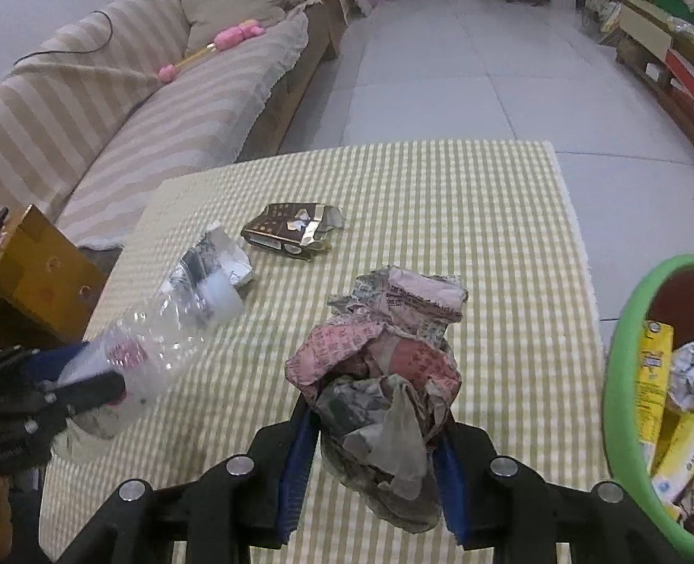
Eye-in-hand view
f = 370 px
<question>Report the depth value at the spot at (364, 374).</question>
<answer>About 9.5 cm.</answer>
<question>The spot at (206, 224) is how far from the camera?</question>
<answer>I'd estimate 40.4 cm.</answer>
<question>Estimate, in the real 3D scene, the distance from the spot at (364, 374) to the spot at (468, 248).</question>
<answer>22.6 cm</answer>
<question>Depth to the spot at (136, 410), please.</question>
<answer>It's roughly 18.9 cm from the lens.</answer>
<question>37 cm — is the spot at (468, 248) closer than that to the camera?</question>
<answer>yes</answer>
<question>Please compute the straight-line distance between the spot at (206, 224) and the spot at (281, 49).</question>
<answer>Around 93.2 cm.</answer>
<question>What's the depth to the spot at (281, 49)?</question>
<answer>101.7 cm or so.</answer>
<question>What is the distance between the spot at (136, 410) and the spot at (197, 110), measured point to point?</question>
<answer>Close to 82.9 cm.</answer>
